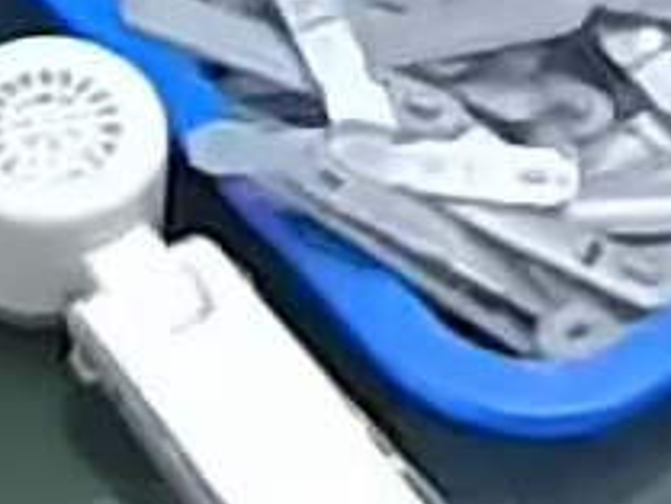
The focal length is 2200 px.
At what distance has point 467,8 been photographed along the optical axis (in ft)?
1.919

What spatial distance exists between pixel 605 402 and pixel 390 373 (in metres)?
0.051

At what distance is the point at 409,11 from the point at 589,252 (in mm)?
86

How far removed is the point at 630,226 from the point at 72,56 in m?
0.146

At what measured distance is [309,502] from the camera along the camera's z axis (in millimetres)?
509

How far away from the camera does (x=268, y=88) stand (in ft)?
1.903

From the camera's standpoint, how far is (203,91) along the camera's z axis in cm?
57.4

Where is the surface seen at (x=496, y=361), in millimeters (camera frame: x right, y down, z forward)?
(38, 26, 527)

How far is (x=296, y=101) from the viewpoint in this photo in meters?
0.578

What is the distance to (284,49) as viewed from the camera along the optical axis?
0.579 metres

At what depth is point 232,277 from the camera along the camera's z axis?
0.538 m

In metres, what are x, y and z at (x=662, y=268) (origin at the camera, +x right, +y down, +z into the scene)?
(0.080, 0.004, 0.545)

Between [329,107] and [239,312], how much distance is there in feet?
0.211

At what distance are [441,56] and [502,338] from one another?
0.291 ft

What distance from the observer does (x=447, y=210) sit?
0.545m

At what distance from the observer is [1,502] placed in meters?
0.535

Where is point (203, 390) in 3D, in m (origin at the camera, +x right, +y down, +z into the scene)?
(-0.031, 0.033, 0.519)

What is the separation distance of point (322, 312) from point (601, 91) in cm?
11.4
